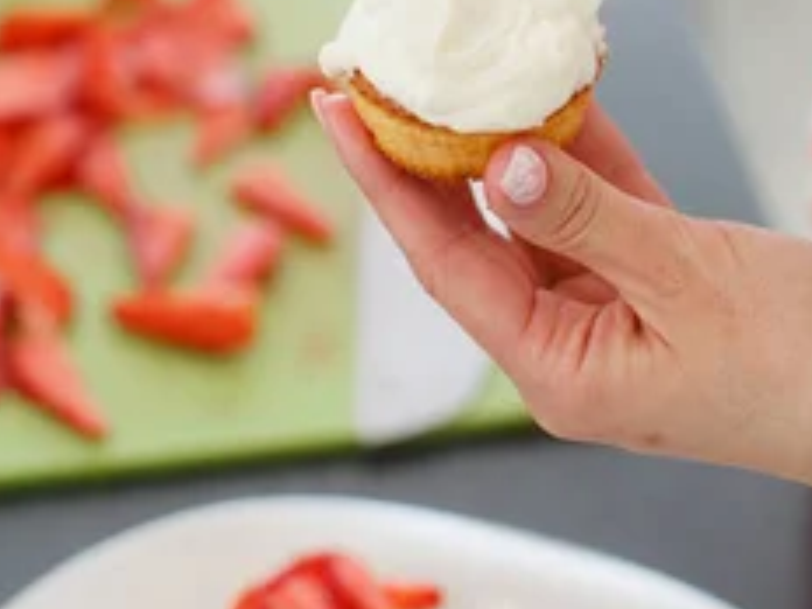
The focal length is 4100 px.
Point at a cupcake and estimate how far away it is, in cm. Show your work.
Position in the image: (470, 54)
Opposite edges: (337, 85), (600, 15)
Size in the image = sqrt((600 - 337)^2 + (85 - 15)^2) = 272 px
Actual size: about 6.9 cm
Distance from the camera = focal length * actual size / size in the image = 4100 * 6.9 / 272 = 104.0 cm
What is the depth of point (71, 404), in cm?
123.7
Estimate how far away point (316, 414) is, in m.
1.248
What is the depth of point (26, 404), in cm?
124.2
